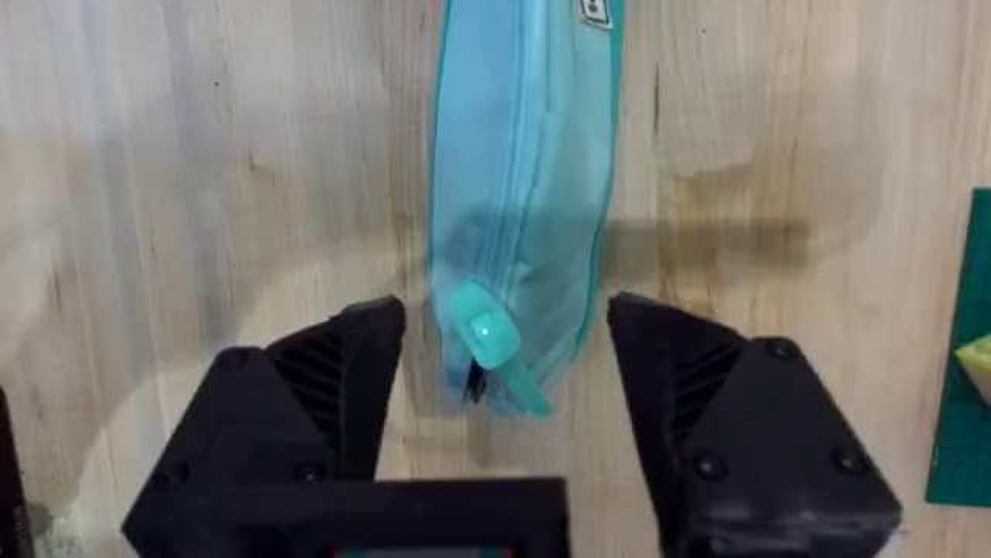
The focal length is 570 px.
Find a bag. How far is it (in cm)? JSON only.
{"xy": [531, 51], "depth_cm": 18.9}
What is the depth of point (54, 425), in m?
0.34
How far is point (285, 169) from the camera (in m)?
0.30
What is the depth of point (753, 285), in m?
0.28
